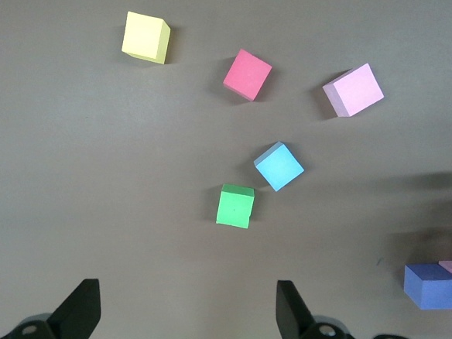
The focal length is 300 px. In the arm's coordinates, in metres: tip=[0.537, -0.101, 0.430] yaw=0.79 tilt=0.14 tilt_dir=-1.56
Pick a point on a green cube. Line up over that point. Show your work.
Green cube: pixel (236, 198)
Where the gripper would land: (223, 173)
Error right in the image ≈ 0.025 m
Error up in the image ≈ -0.035 m
Image right, in the arm's axes = (cos(yaw), sin(yaw)) = (cos(0.79), sin(0.79)) = (0.704, 0.710)
Image up, in the arm's axes = (-sin(yaw), cos(yaw)) = (-0.710, 0.704)
Move = error right × image right + error up × image up = 0.025 × (0.704, 0.710) + (-0.035) × (-0.710, 0.704) = (0.042, -0.007) m
Target = tip + move = (0.537, -0.101) + (0.042, -0.007) = (0.579, -0.108) m
Length of the move = √(0.042² + (-0.007)²) = 0.043 m
Lined up before the move (within 0.02 m)? 0.043 ≥ 0.02, so no
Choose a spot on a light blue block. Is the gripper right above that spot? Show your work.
Light blue block: pixel (277, 165)
Where the gripper would land: (223, 173)
Error right in the image ≈ 0.096 m
Error up in the image ≈ 0.024 m
Image right, in the arm's axes = (cos(yaw), sin(yaw)) = (cos(0.79), sin(0.79)) = (0.704, 0.710)
Image up, in the arm's axes = (-sin(yaw), cos(yaw)) = (-0.710, 0.704)
Move = error right × image right + error up × image up = 0.096 × (0.704, 0.710) + 0.024 × (-0.710, 0.704) = (0.051, 0.085) m
Target = tip + move = (0.537, -0.101) + (0.051, 0.085) = (0.588, -0.016) m
Length of the move = √(0.051² + 0.085²) = 0.099 m
Lined up (within 0.02 m)? 0.099 ≥ 0.02, so no
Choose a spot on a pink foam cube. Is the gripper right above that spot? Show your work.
Pink foam cube: pixel (248, 73)
Where the gripper would land: (223, 173)
Error right in the image ≈ 0.045 m
Error up in the image ≈ 0.177 m
Image right, in the arm's axes = (cos(yaw), sin(yaw)) = (cos(0.79), sin(0.79)) = (0.704, 0.710)
Image up, in the arm's axes = (-sin(yaw), cos(yaw)) = (-0.710, 0.704)
Move = error right × image right + error up × image up = 0.045 × (0.704, 0.710) + 0.177 × (-0.710, 0.704) = (-0.094, 0.157) m
Target = tip + move = (0.537, -0.101) + (-0.094, 0.157) = (0.443, 0.056) m
Length of the move = √((-0.094)² + 0.157²) = 0.183 m
Lined up (within 0.02 m)? 0.183 ≥ 0.02, so no
